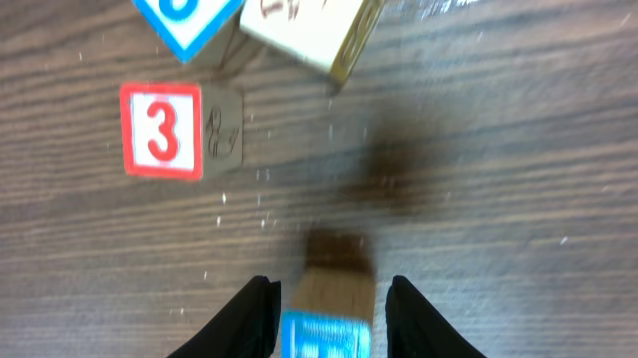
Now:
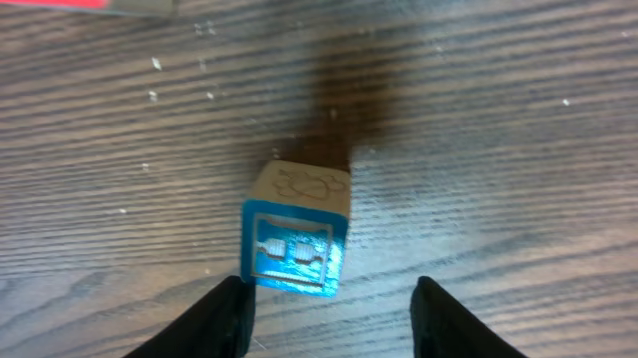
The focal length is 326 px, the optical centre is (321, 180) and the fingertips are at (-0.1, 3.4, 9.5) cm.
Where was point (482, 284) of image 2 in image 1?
out of view
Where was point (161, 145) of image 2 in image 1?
[220, 259]
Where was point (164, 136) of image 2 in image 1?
[223, 252]
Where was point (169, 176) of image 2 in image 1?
[223, 284]
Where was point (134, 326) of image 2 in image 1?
out of view
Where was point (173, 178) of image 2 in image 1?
[226, 285]
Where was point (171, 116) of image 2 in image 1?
[231, 237]
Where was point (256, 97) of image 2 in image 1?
[299, 226]
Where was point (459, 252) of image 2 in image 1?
out of view
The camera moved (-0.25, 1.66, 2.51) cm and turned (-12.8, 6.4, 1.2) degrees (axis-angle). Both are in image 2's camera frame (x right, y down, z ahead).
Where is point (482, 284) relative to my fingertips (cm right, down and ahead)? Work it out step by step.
Same point in image 1: out of view, so can't triangulate
Depth ≈ 12.8 cm
Right of the camera = (x - centre x) * depth / focal length = (482 - 321) * 12.8 / 326 = 6.3 cm
Down from the camera = (y - centre y) * depth / focal length = (284 - 180) * 12.8 / 326 = 4.1 cm
From the fingertips = (right, down, depth) - fingertips = (6.3, 4.1, 12.8) - (-0.1, 3.4, 9.5) = (6.4, 0.7, 3.3) cm
Between the fingers? no
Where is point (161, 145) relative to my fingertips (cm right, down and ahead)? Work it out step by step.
Same point in image 1: (220, 259)
Lens distortion: small
With the camera's turn undone = (220, 259) rotated by (12.8, -6.4, -1.2) degrees = (183, 189)
Disparity in y = 189 - 145 = 44 px
Pixels from centre = 189 - 180 = 9 px
Depth = (focal length * move down - pixels from centre * move ahead) / disparity = (326 * 1.66 - 9 * 2.51) / 44 = (541.16 - 22.59) / 44 = 518.57 / 44 = 11.8 cm
Right of the camera = (x - centre x) * depth / focal length = (161 - 321) * 11.8 / 326 = -5.8 cm
Down from the camera = (y - centre y) * depth / focal length = (145 - 180) * 11.8 / 326 = -1.3 cm
From the fingertips = (right, down, depth) - fingertips = (-5.8, -1.3, 11.8) - (-0.1, 3.4, 9.5) = (-5.7, -4.7, 2.3) cm
Between the fingers? no
